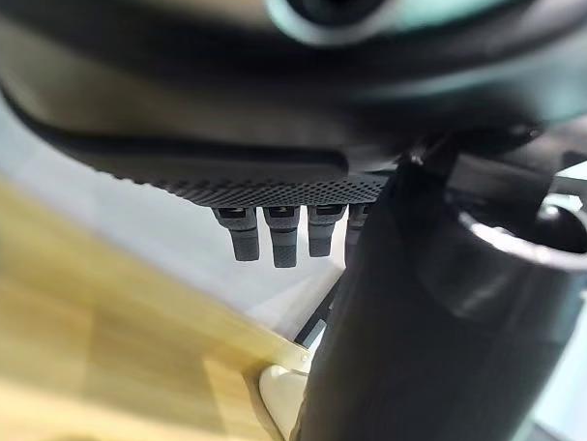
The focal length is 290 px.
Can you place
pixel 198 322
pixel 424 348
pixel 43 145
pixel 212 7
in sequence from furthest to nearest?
1. pixel 198 322
2. pixel 43 145
3. pixel 424 348
4. pixel 212 7

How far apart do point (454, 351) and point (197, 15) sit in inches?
2.84

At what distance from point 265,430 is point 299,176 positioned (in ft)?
1.377

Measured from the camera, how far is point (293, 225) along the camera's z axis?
0.156 meters

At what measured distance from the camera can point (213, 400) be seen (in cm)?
36.2

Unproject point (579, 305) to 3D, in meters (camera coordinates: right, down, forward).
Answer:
(0.053, 0.016, 0.053)

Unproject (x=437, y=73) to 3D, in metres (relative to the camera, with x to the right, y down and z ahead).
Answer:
(0.021, -0.022, 0.044)

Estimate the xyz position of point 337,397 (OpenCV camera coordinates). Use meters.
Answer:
(0.012, 0.047, 0.076)

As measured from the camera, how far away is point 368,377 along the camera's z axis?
69mm

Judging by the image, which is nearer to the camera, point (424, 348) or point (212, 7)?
point (212, 7)

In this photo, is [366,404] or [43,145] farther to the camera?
[43,145]

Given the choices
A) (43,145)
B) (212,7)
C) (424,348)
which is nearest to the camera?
(212,7)

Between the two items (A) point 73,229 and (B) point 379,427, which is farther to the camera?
(A) point 73,229

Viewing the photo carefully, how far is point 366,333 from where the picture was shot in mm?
69

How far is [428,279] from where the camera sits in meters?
0.060

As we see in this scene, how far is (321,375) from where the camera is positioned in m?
0.082

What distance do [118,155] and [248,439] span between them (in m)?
0.390

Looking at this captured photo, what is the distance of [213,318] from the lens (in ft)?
1.441

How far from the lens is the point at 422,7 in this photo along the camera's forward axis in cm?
3.8

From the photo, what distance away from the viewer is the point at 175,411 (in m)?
0.307

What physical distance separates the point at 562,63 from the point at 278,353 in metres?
0.569

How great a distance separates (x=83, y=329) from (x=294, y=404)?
283mm

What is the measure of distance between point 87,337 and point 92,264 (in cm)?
7.8
